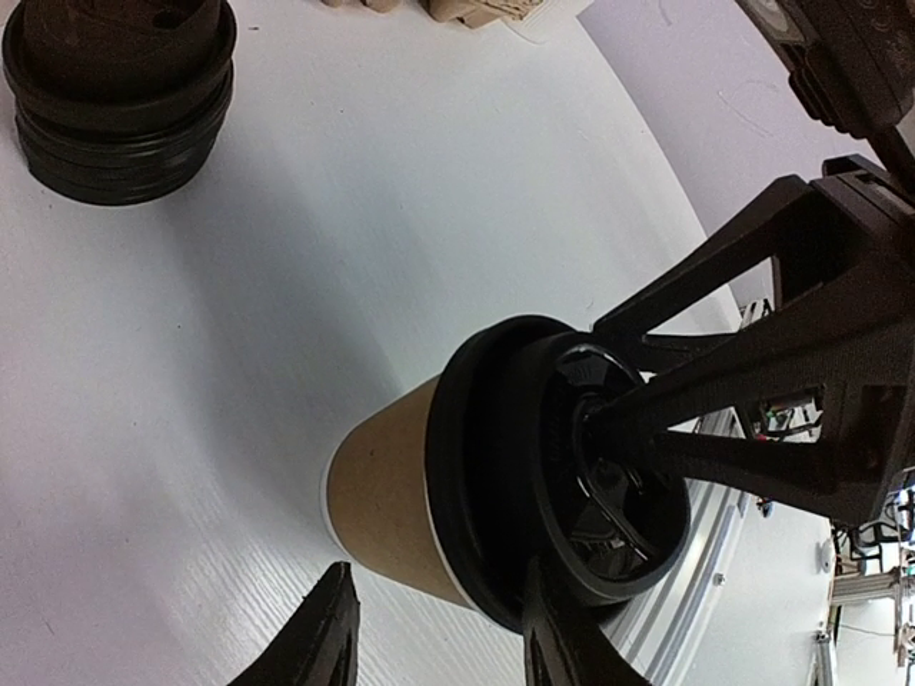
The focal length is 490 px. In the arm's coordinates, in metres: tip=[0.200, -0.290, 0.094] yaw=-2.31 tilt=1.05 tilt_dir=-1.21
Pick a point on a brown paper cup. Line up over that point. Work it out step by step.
Brown paper cup: at (376, 513)
Going straight down, the gripper lands at: (286, 563)
Gap right in the picture: about 0.007 m
Gap up in the picture: about 0.019 m
Picture right, in the arm's axes = (cos(yaw), sin(yaw)) = (cos(-2.31), sin(-2.31)) = (-0.674, -0.739)
Picture up, in the arm's axes = (-sin(yaw), cos(yaw)) = (0.739, -0.674)
Move = gap right * picture right + gap up * picture up = 0.007 * (-0.674, -0.739) + 0.019 * (0.739, -0.674) = (0.009, -0.018) m
Goal = tip + move = (0.200, -0.290) + (0.009, -0.018) = (0.209, -0.308) m
Length of the move = sqrt(0.009^2 + (-0.018)^2) = 0.02012 m
Lined up already (within 0.02 m)? 0.02012 >= 0.02, so no
